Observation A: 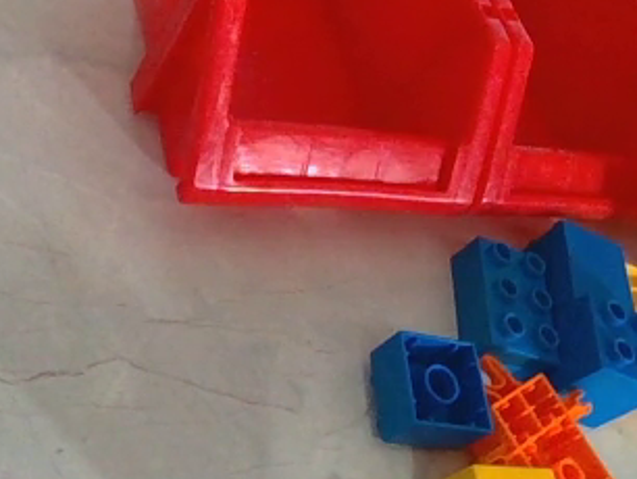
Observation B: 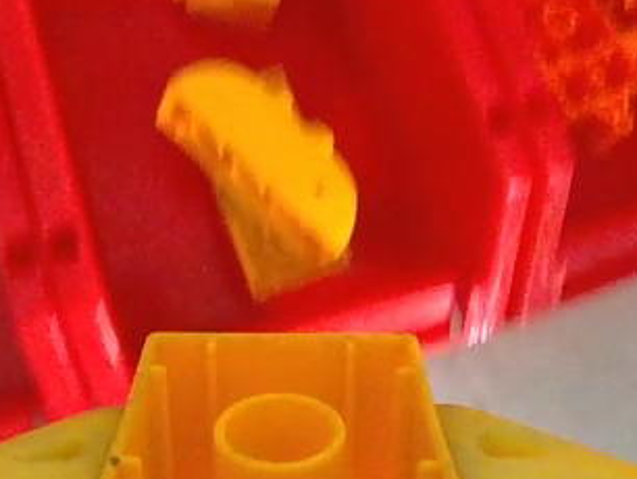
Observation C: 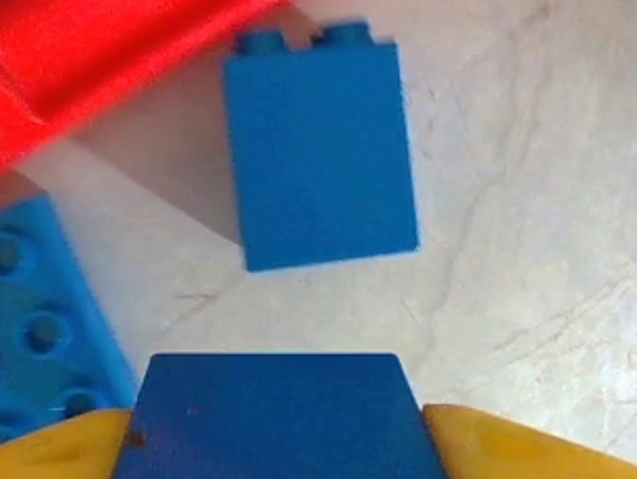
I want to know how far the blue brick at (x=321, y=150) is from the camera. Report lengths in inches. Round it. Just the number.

6

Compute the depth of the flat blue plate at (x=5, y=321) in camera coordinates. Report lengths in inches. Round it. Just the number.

6

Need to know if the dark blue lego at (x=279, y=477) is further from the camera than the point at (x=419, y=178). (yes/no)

no

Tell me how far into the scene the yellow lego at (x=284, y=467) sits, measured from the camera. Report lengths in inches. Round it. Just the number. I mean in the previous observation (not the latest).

3

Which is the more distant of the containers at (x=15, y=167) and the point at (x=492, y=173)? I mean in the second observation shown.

point at (x=492, y=173)

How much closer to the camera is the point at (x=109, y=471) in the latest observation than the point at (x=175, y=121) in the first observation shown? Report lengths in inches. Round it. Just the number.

8

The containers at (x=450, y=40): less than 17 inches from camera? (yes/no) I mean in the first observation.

yes

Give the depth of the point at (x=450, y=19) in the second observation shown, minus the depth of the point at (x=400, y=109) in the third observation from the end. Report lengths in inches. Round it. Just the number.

-5

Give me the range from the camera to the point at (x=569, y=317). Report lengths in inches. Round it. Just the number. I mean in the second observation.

12

